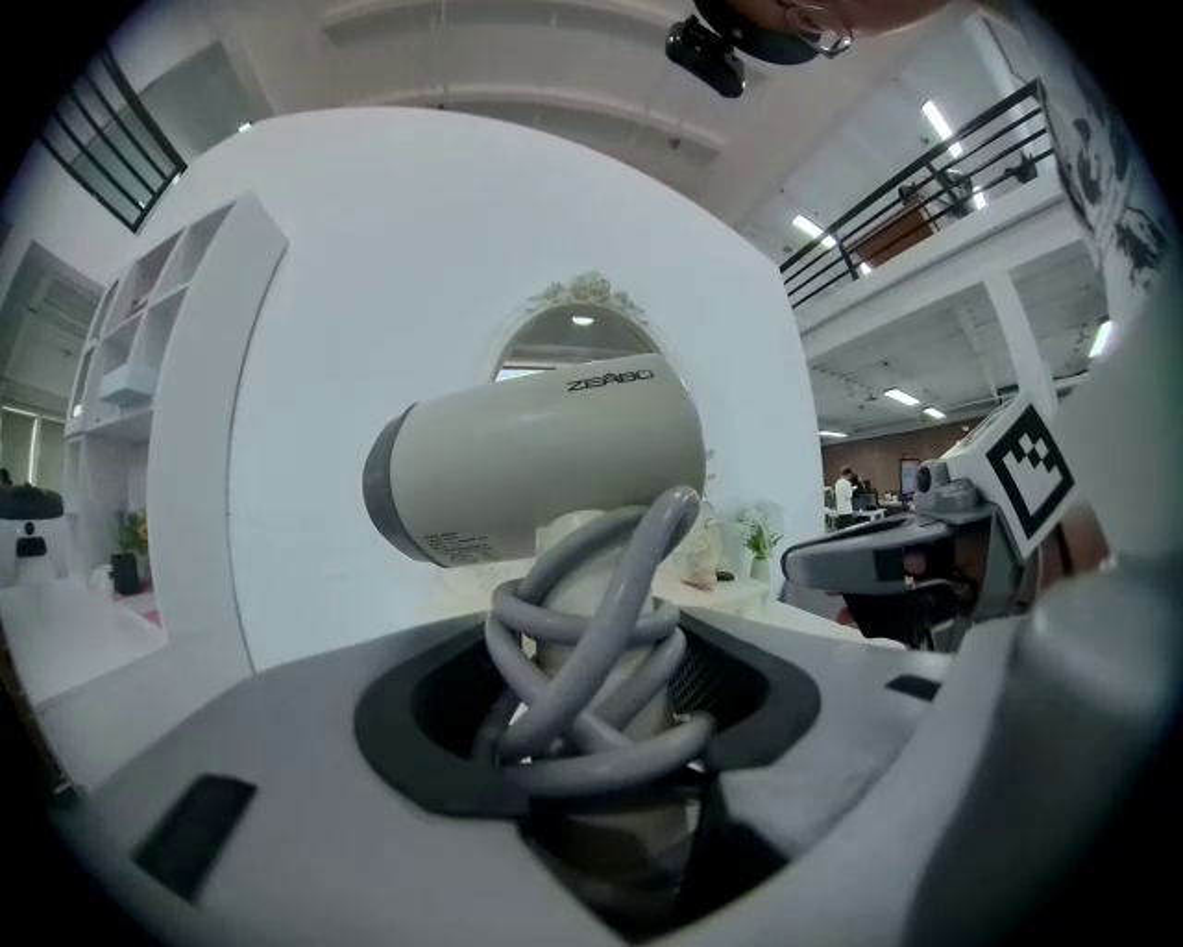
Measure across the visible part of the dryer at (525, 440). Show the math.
Real size ≈ 5.7 cm
Edge pixels: (509, 379), (549, 524)
Size in pixels = sqrt((549 - 509)^2 + (524 - 379)^2) = 150 px
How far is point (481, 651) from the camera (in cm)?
7.7
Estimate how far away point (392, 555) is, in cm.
50.9
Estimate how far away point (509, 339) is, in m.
0.572
